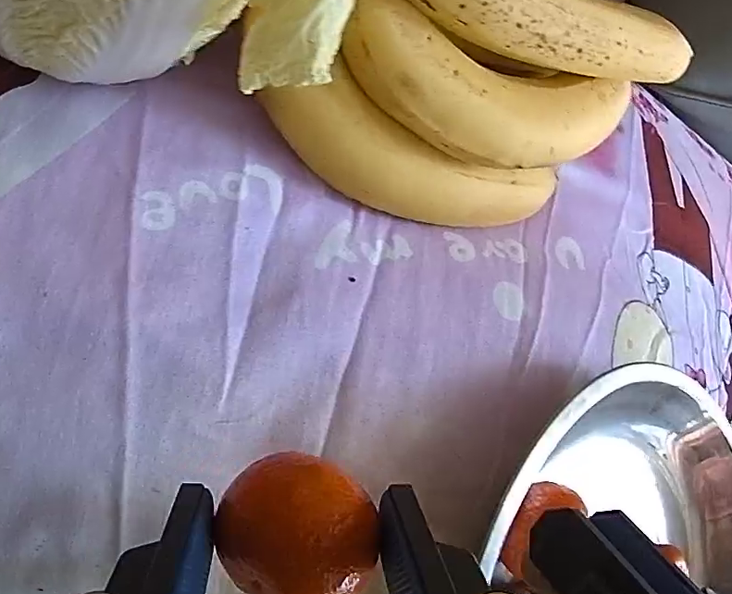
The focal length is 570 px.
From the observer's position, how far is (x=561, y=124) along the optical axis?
218 millimetres

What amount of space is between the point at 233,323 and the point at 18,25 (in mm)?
125

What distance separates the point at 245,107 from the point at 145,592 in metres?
0.184

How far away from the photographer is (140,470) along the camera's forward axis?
0.159 metres

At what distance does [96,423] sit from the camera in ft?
0.513

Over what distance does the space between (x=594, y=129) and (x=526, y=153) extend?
1.86 inches

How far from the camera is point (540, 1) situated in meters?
0.177

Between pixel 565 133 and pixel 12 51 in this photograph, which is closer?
pixel 12 51

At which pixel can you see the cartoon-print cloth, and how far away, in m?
(107, 320), 0.166 m

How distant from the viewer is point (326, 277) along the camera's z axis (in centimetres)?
21.0

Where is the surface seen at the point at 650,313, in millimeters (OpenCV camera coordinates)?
(164, 6, 299)

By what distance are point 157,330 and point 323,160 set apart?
3.46 inches

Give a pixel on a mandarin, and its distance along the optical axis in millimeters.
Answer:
(297,549), 103 millimeters

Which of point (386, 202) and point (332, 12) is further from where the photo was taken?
point (386, 202)

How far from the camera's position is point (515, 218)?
0.875 ft

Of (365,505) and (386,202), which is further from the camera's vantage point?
(386,202)

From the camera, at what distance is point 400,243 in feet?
0.770

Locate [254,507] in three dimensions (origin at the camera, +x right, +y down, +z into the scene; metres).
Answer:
(-0.022, 0.042, 0.107)

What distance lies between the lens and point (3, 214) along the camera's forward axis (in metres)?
0.158
